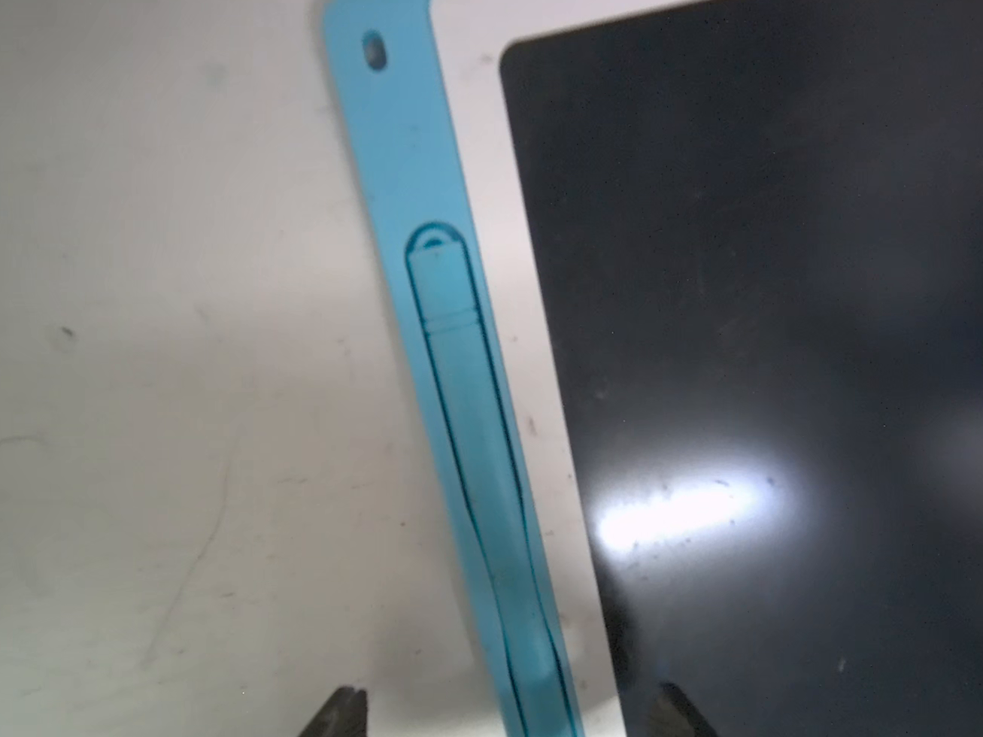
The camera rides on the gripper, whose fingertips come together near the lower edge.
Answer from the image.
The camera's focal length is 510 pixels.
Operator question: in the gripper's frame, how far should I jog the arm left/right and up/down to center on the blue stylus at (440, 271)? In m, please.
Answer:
Left 0.012 meters, up 0.071 meters.
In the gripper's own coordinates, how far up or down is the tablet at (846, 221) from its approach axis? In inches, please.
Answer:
Up 3.0 inches.
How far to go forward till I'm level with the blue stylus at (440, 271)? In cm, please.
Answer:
2.5 centimeters.
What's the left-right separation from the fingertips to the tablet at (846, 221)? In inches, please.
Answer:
Right 2.4 inches.
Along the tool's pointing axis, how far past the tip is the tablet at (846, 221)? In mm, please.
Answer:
35 millimeters.
